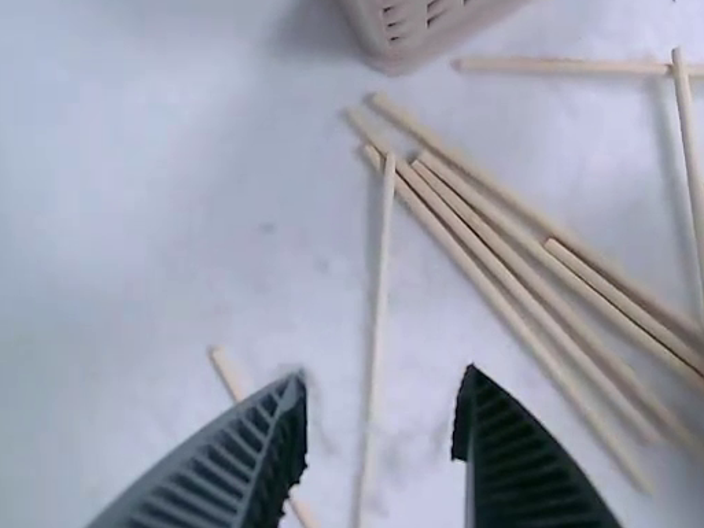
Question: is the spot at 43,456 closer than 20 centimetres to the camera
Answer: no

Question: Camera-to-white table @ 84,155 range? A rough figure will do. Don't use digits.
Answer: twenty-seven centimetres

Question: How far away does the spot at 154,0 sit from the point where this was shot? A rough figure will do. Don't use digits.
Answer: twenty-six centimetres

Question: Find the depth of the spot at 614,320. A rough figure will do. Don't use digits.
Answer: twenty-six centimetres

